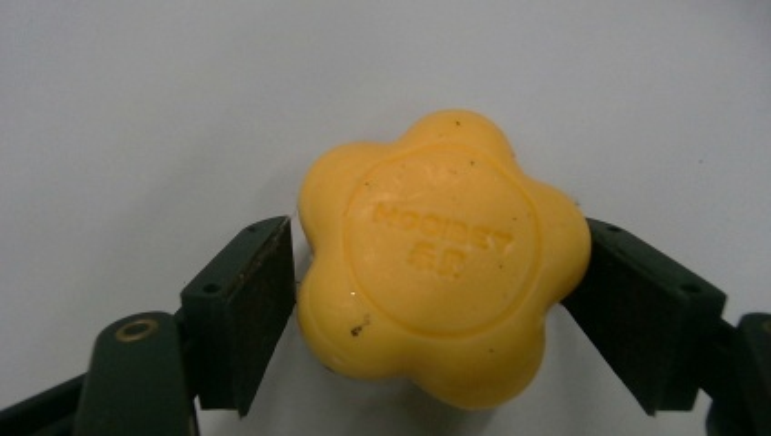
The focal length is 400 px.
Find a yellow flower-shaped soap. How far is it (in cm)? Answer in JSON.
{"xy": [448, 240], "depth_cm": 7.6}
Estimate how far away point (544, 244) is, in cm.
7.8
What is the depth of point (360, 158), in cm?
7.3
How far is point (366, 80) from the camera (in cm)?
12.8
